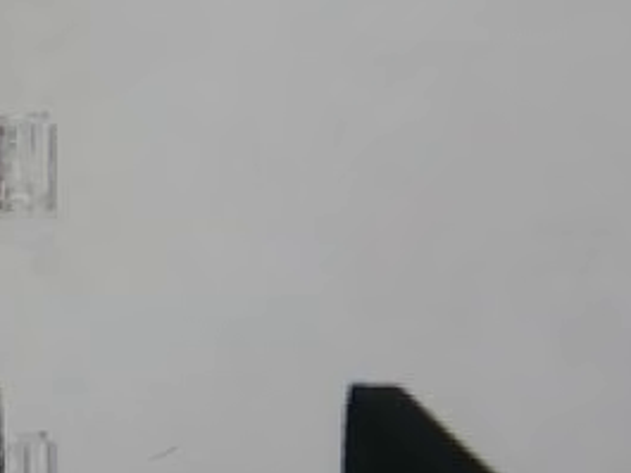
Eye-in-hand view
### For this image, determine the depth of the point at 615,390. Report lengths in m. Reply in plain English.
The distance between the lens and the point at 615,390 is 0.357 metres.

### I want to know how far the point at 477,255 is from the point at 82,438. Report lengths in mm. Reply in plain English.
The distance from the point at 477,255 to the point at 82,438 is 142 millimetres.

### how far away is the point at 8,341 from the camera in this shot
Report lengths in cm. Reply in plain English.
The point at 8,341 appears at a camera distance of 32.9 centimetres.

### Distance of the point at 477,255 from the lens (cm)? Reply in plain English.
In this image, the depth of the point at 477,255 is roughly 38.0 centimetres.

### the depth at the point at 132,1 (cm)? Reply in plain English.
From where the picture was taken, the point at 132,1 is about 42.7 centimetres away.

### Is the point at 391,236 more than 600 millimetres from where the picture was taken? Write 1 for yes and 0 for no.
0

